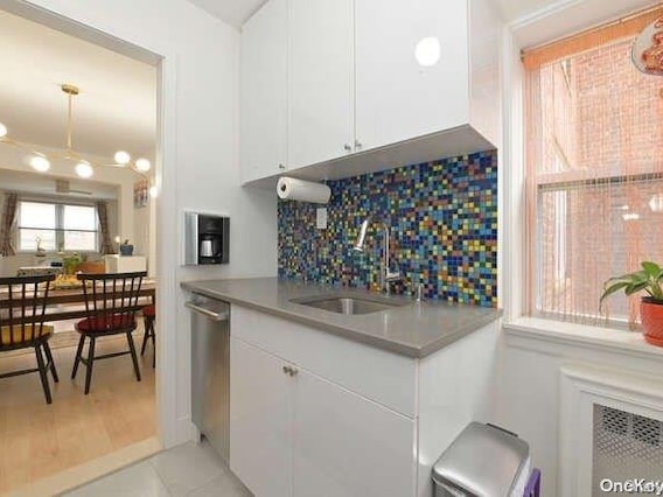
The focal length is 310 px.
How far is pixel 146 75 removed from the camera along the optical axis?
2.75m

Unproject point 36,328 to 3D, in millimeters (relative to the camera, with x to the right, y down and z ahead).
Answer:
(-2131, 580, 2369)

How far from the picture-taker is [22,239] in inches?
287

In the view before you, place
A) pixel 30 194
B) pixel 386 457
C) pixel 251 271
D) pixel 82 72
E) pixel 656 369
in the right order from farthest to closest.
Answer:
pixel 30 194, pixel 82 72, pixel 251 271, pixel 656 369, pixel 386 457

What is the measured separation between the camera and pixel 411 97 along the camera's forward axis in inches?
42.2

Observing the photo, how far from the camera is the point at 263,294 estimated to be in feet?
4.67

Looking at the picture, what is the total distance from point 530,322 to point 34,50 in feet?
12.0

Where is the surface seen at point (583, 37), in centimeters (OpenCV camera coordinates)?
(95, -79, 113)

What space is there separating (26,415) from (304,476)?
2.12 metres

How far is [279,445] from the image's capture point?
43.5 inches

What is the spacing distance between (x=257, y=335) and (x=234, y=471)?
0.63m

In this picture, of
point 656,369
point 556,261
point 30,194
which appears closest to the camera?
point 656,369

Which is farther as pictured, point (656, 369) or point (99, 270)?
point (99, 270)

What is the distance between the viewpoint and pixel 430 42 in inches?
40.4

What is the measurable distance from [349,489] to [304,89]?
1541 millimetres

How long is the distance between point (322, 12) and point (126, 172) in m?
5.16

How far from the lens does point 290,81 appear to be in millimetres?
1552

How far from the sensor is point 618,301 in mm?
1083

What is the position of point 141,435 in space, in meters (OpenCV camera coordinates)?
(-1.07, 1.06, 1.82)

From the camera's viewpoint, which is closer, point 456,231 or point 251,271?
point 456,231

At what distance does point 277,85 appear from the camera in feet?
5.39

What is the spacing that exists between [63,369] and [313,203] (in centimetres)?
275
